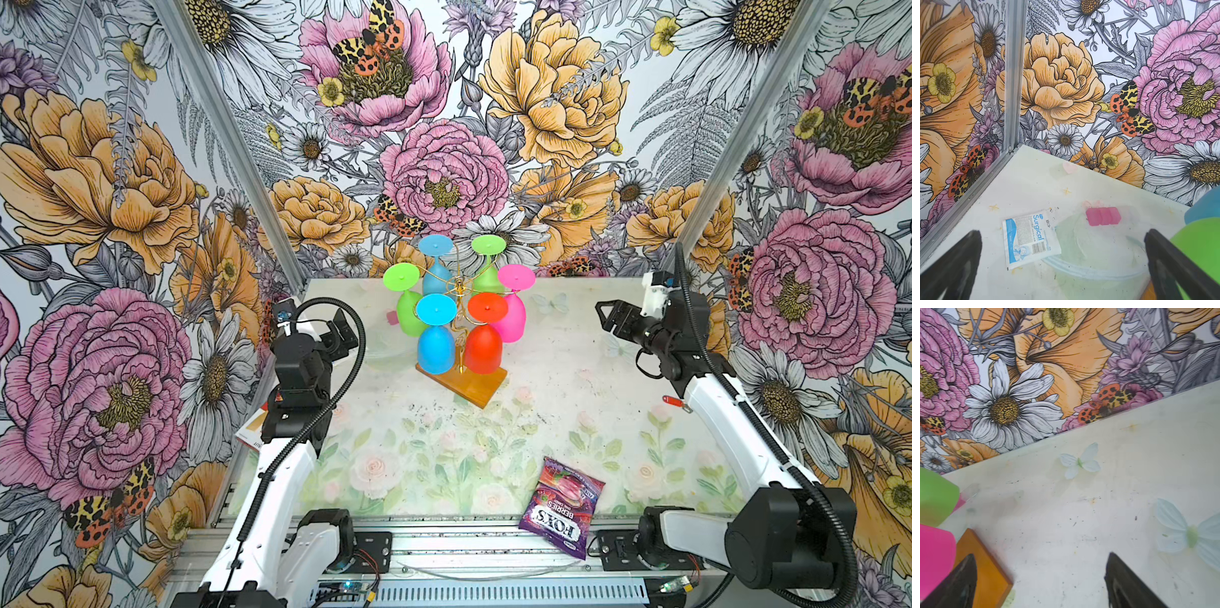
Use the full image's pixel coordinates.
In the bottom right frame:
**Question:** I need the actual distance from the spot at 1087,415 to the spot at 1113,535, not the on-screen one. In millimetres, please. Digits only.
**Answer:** 307

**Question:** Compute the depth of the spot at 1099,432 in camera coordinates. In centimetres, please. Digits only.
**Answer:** 46.1

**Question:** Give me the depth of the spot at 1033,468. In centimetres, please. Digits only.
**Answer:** 47.9

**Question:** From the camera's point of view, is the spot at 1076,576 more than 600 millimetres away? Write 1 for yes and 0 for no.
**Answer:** 0

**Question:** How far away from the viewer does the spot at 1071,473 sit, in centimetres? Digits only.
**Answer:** 42.2

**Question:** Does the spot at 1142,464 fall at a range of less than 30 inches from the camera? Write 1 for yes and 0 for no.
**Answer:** 1

